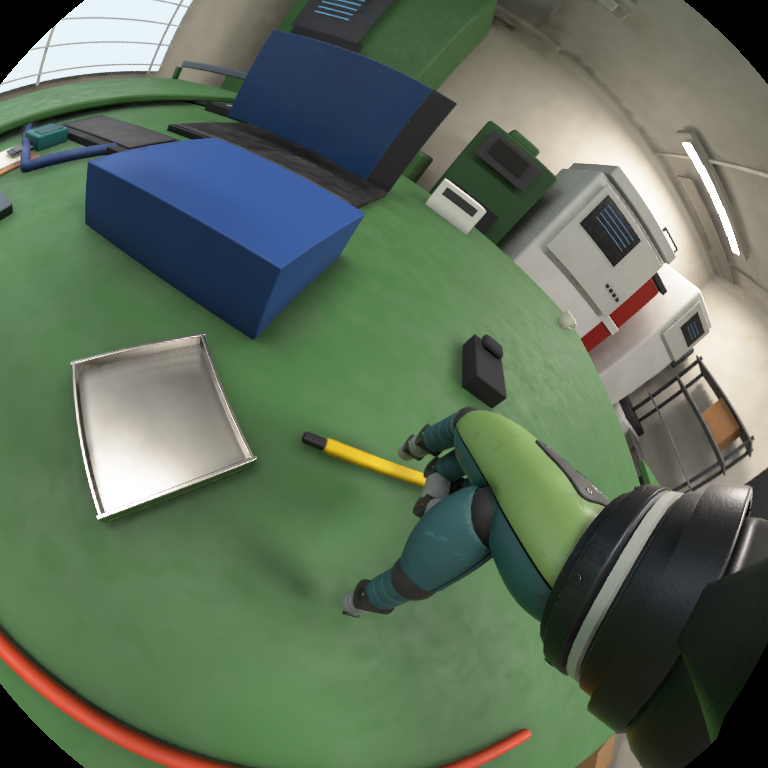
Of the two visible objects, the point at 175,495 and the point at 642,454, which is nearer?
the point at 175,495

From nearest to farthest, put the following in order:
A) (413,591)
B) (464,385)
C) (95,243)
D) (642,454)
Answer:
(413,591) → (95,243) → (464,385) → (642,454)

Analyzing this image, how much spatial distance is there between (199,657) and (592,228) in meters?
2.69

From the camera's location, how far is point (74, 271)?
0.15 metres

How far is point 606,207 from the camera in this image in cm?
149.4

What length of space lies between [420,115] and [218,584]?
101.0 centimetres

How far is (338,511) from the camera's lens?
0.20 meters

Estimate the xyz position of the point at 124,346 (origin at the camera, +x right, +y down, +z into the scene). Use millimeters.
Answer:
(-198, -29, 161)

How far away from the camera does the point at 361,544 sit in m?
0.19

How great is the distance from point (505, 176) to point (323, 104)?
1978 millimetres

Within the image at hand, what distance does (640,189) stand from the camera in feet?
6.92

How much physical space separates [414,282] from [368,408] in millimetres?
304

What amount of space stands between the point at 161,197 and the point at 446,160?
12.114ft

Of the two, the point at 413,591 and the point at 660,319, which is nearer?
the point at 413,591

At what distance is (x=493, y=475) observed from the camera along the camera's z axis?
3.57 inches

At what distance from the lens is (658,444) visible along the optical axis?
2.52 m

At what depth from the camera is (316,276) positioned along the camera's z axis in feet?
1.08

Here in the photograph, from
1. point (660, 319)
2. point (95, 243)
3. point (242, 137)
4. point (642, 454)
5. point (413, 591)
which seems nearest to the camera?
point (413, 591)

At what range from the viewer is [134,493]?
119 millimetres

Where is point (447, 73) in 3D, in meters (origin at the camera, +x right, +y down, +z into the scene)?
(0.626, -3.061, 1.672)

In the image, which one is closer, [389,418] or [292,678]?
[292,678]

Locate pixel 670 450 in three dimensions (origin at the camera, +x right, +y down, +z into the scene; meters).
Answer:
(3.521, 0.817, 2.312)

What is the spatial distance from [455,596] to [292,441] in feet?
0.62
